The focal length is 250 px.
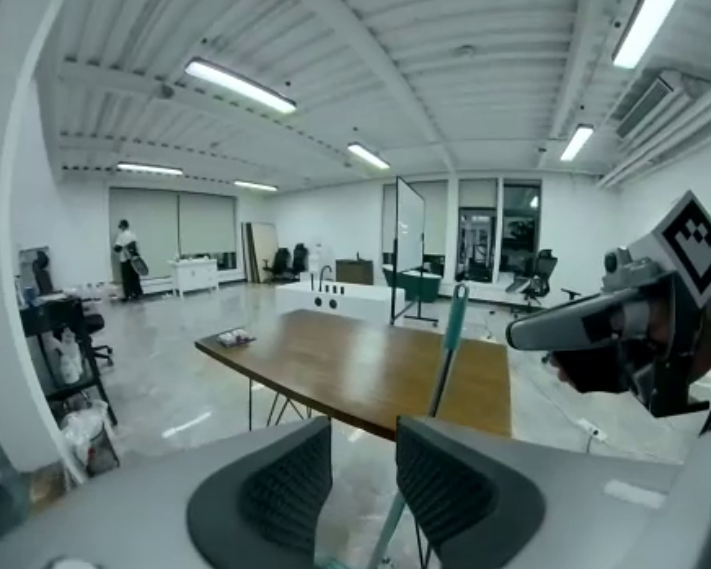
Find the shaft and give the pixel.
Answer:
[447, 366]

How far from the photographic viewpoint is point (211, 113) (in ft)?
7.710

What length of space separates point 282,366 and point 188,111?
11.884ft

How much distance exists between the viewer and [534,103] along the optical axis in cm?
209.5

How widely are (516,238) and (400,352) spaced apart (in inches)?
185.25

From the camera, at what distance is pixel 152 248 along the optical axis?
14.416 ft

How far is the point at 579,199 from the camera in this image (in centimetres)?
339.0

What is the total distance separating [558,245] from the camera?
146.44 inches

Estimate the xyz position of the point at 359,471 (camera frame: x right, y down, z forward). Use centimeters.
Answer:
(1.5, 92.9, 102.5)

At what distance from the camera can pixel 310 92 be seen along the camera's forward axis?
2.426m

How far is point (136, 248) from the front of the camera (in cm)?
406.8

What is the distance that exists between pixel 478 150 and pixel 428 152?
864mm

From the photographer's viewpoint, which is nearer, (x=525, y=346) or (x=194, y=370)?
(x=525, y=346)

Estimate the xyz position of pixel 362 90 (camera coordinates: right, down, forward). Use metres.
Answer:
(0.071, -2.220, 2.409)

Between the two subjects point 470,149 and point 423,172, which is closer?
point 470,149

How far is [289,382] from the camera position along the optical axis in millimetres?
579

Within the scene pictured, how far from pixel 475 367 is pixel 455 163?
15.552 ft

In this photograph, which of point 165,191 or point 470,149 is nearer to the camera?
point 470,149
